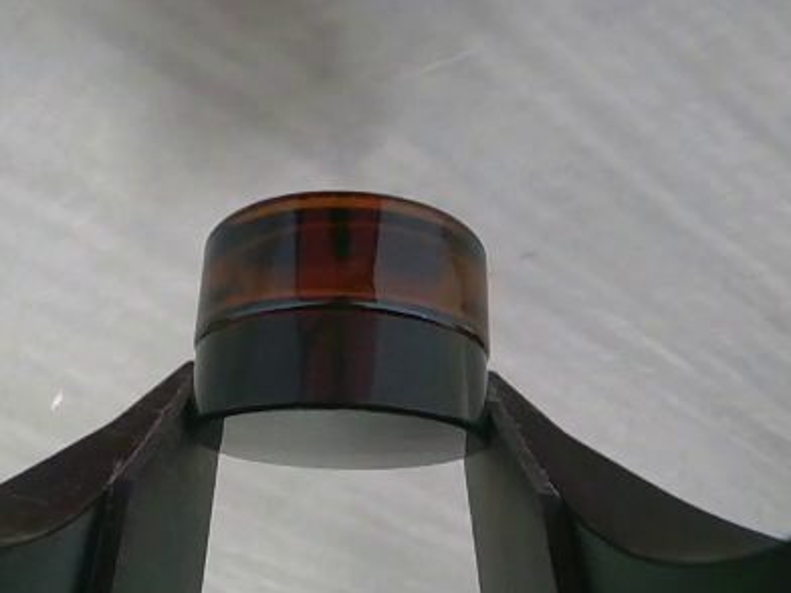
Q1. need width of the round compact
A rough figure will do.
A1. Maybe 5 cm.

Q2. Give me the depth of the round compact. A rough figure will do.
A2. Maybe 11 cm.

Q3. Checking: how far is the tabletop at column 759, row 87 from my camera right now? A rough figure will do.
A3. The tabletop sits about 19 cm away.

